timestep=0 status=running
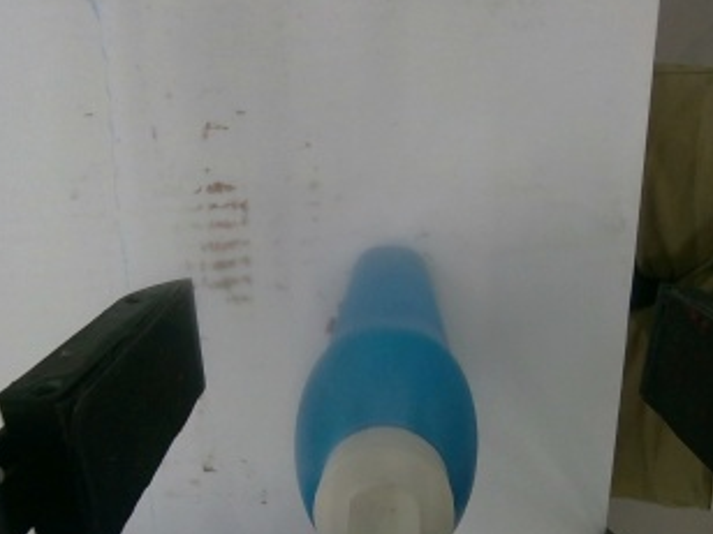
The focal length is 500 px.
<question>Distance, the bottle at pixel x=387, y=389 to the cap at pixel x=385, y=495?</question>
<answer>3.1 centimeters</answer>
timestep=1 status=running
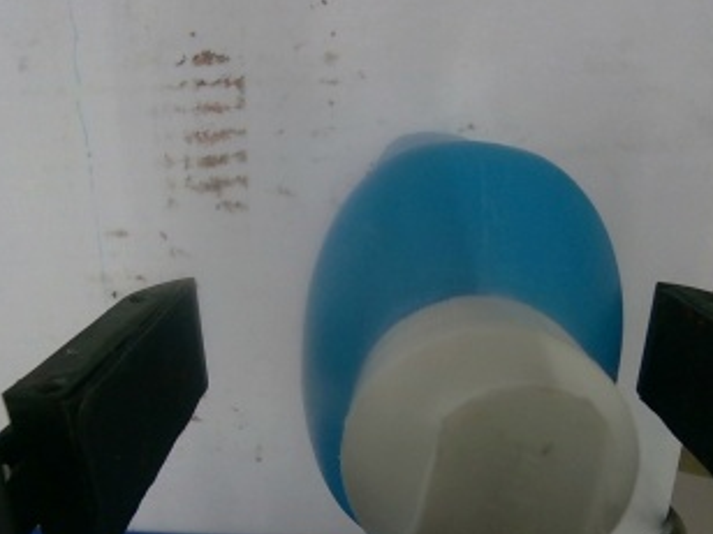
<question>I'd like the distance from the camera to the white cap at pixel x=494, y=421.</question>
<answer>4.5 centimeters</answer>
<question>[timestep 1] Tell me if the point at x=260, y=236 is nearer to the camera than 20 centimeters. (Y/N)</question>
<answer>N</answer>
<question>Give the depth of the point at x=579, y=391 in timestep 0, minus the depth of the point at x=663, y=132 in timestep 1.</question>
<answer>8.2 centimeters</answer>
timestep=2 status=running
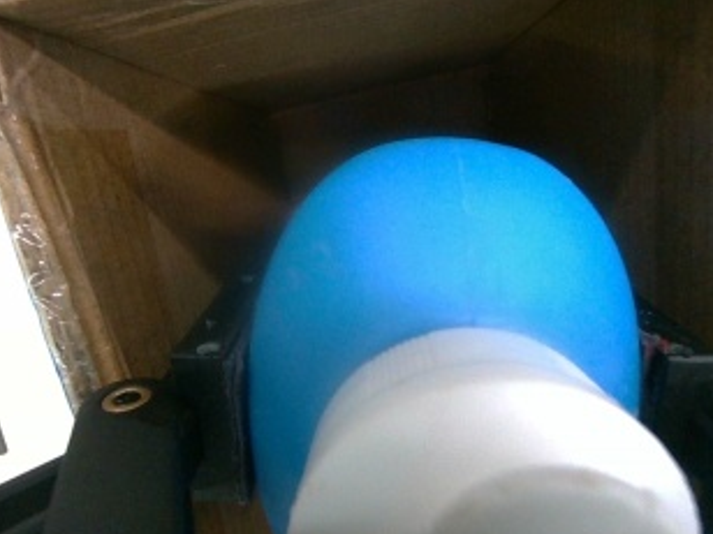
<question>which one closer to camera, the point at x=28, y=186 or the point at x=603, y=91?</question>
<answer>The point at x=28, y=186</answer>
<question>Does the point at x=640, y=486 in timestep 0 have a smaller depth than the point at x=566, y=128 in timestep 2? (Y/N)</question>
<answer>N</answer>
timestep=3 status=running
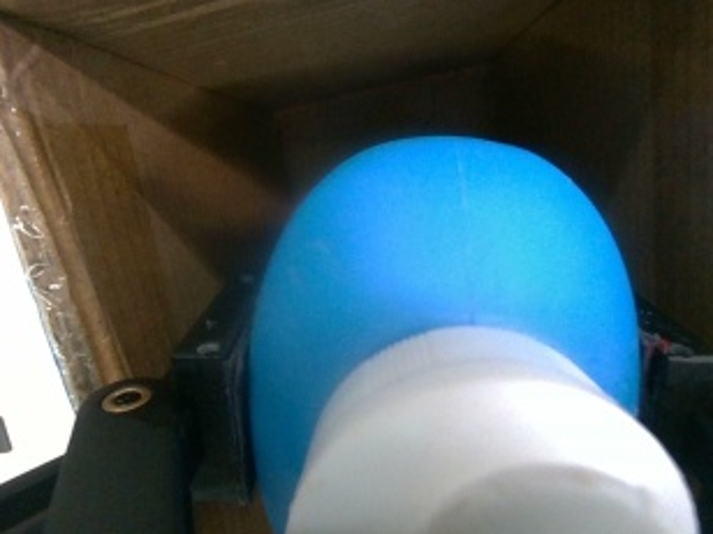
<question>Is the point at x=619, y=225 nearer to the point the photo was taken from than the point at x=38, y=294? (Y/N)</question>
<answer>N</answer>
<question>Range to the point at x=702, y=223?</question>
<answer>7.6 centimeters</answer>
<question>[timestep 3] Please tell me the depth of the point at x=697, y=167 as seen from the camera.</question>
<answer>7.6 centimeters</answer>
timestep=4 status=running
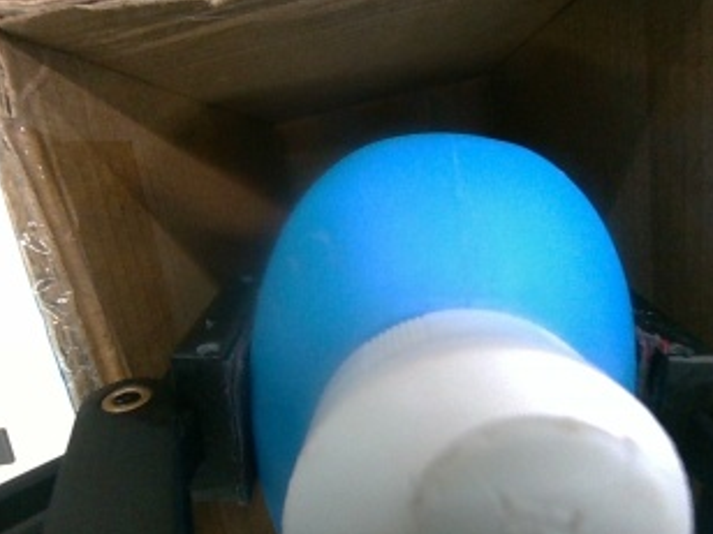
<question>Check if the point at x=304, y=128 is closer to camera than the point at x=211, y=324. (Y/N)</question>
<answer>N</answer>
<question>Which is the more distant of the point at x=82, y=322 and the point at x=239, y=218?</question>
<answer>The point at x=239, y=218</answer>
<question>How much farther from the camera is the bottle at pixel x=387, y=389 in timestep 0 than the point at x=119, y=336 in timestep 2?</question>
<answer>6.2 centimeters</answer>
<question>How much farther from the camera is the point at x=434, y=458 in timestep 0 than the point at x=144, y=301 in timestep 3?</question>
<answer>3.5 centimeters</answer>
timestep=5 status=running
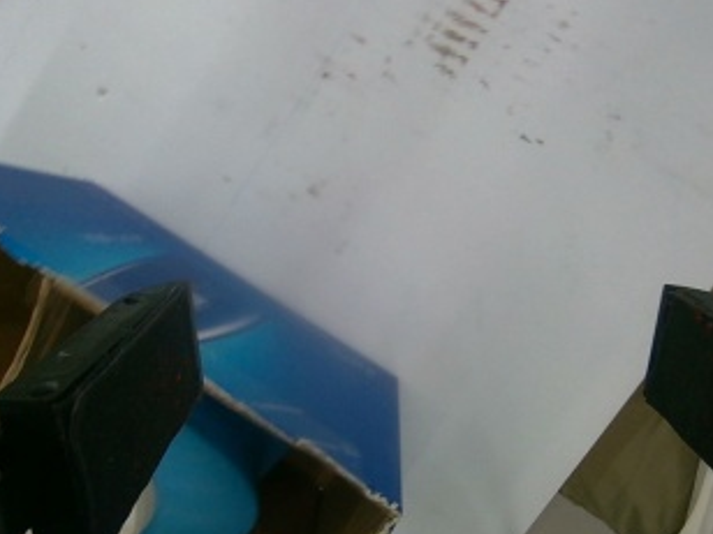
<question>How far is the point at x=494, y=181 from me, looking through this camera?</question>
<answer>33.1 centimeters</answer>
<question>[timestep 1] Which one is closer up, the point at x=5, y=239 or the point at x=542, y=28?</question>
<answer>The point at x=542, y=28</answer>
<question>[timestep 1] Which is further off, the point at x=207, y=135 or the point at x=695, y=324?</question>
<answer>The point at x=207, y=135</answer>
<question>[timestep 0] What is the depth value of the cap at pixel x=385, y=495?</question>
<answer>10.4 centimeters</answer>
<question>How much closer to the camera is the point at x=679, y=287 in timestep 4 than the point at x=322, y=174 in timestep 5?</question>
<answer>26.3 centimeters</answer>
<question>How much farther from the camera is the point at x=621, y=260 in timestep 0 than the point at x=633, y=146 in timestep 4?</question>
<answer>18.6 centimeters</answer>
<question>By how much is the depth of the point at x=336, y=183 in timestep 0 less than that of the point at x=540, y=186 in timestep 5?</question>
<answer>4.3 centimeters</answer>
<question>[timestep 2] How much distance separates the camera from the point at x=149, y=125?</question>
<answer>10.0 centimeters</answer>
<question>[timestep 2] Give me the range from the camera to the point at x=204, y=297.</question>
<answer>10.1 centimeters</answer>
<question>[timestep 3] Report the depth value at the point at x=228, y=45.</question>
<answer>9.9 centimeters</answer>
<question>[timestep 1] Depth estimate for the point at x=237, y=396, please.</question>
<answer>26.4 centimeters</answer>
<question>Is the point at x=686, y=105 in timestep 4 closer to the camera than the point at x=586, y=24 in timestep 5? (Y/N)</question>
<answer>Y</answer>
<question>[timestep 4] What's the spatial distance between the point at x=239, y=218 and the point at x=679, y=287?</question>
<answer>11.3 centimeters</answer>
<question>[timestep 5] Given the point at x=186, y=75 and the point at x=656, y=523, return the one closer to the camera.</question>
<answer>The point at x=186, y=75</answer>
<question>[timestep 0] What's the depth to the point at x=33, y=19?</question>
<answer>28.1 centimeters</answer>
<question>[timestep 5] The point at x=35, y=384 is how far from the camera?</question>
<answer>6.2 centimeters</answer>
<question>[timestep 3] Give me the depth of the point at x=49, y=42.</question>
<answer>7.2 centimeters</answer>
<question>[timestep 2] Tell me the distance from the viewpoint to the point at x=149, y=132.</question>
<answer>9.9 centimeters</answer>
